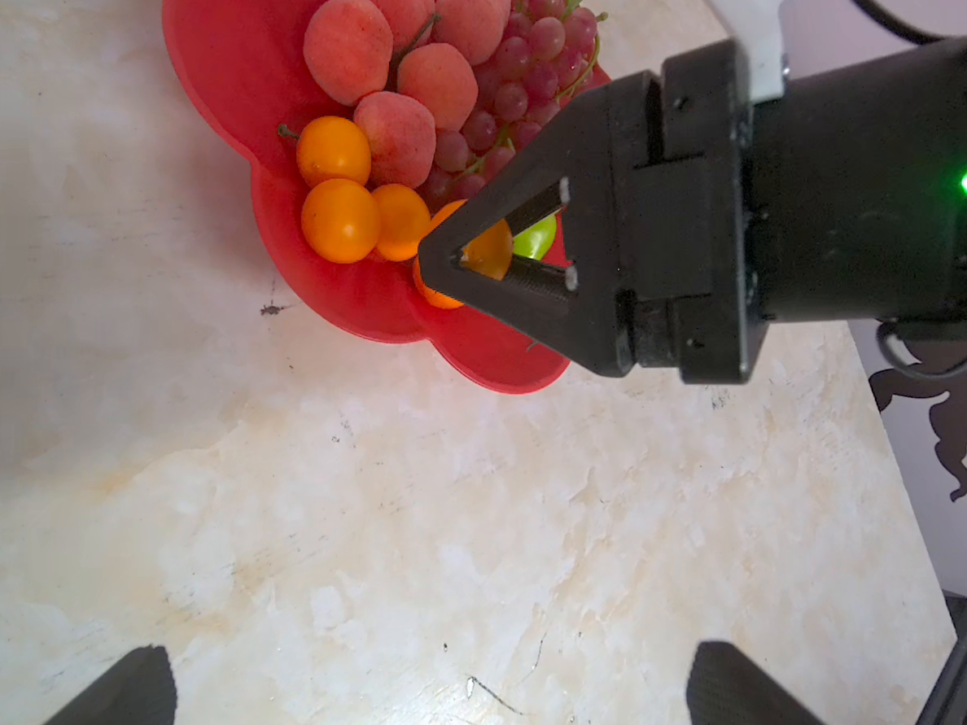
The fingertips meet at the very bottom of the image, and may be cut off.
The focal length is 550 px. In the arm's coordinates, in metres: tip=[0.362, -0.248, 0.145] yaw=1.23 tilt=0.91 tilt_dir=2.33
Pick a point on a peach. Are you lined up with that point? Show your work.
Peach: pixel (350, 33)
Going straight down, the gripper lands at: (239, 613)
Offset right in the image ≈ 0.014 m
Offset up in the image ≈ 0.224 m
Image right, in the arm's axes = (cos(yaw), sin(yaw)) = (cos(1.23), sin(1.23)) = (0.334, 0.942)
Image up, in the arm's axes = (-sin(yaw), cos(yaw)) = (-0.942, 0.334)
Move = offset right · image right + offset up · image up = 0.014 · (0.334, 0.942) + 0.224 · (-0.942, 0.334) = (-0.206, 0.088) m
New position = tip + move = (0.362, -0.248) + (-0.206, 0.088) = (0.156, -0.160) m
Length of the move = √((-0.206)² + 0.088²) = 0.224 m
Lined up (within 0.02 m)? 0.224 ≥ 0.02, so no
